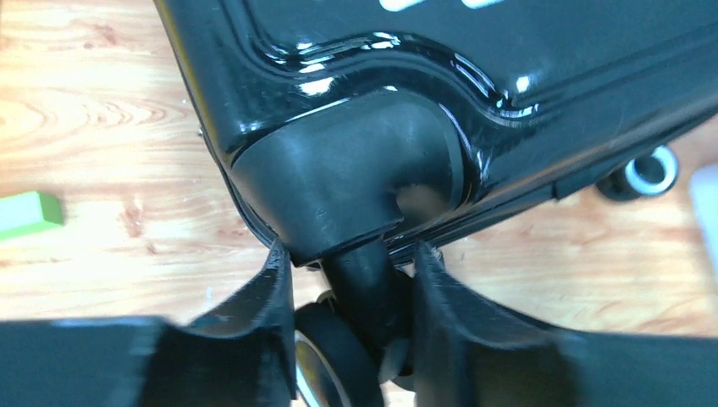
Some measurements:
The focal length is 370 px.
The vertical direction in the picture that takes the luggage to the small green block seen at (26, 213) is down.
For the small green block seen at (26, 213) to get to the luggage, it must be dragged across the image to the right.
Compared with the luggage, the small green block seen at (26, 213) is, in distance from the camera, farther.
